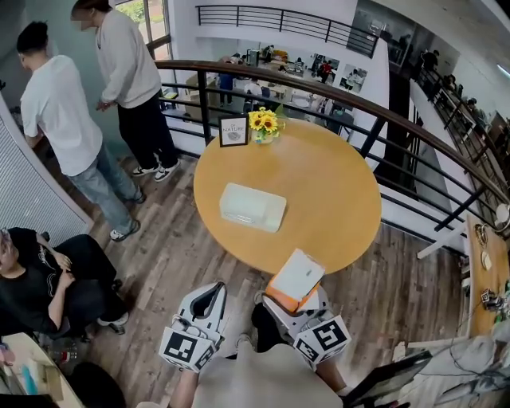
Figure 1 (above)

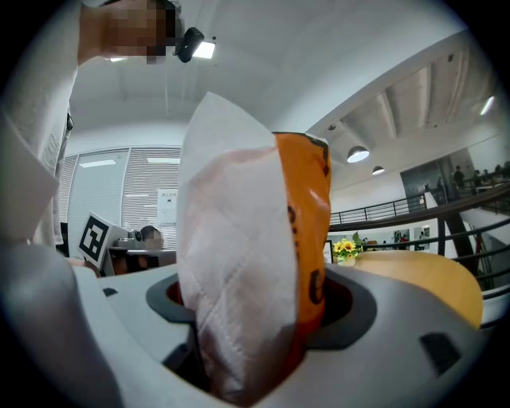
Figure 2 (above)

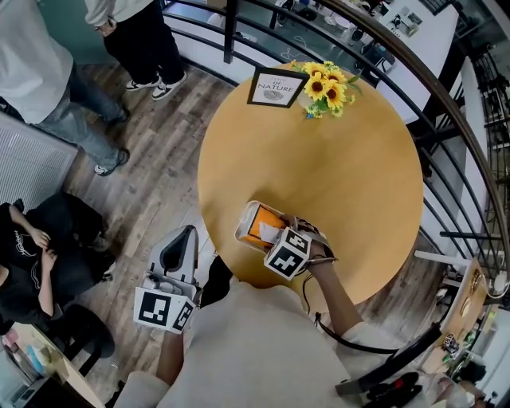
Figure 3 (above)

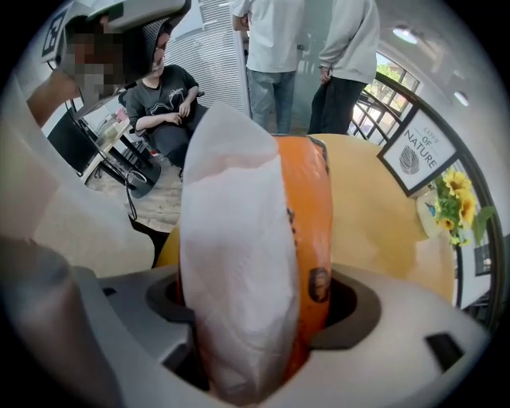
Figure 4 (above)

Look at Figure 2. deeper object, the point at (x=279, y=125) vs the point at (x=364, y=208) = The point at (x=364, y=208)
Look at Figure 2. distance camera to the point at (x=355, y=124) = 2.71 m
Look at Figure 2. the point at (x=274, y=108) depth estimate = 1.80 m
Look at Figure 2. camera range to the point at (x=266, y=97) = 1.94 m
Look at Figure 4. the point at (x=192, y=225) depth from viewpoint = 0.07 m
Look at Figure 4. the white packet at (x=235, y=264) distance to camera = 0.06 m
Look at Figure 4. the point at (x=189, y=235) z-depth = 0.07 m
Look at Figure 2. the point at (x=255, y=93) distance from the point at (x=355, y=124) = 3.24 m
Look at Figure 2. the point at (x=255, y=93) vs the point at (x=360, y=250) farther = The point at (x=255, y=93)
